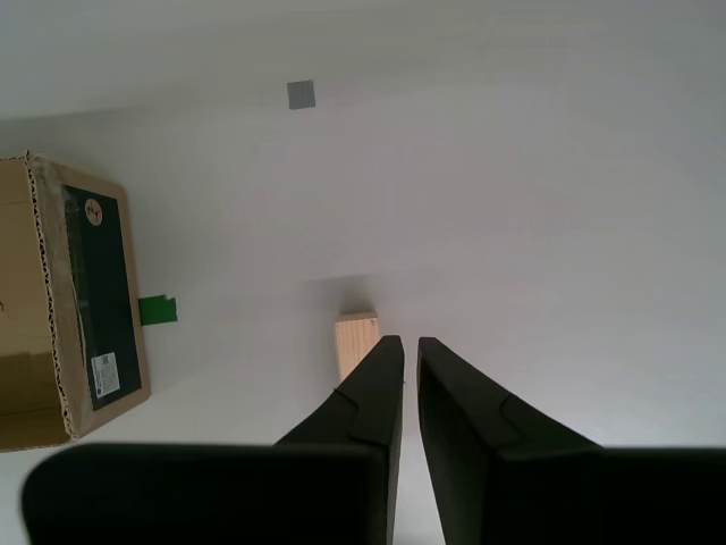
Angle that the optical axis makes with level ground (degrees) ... 89
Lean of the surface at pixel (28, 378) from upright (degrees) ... 87
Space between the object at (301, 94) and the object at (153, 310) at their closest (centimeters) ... 20.7
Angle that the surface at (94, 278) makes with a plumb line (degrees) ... 2
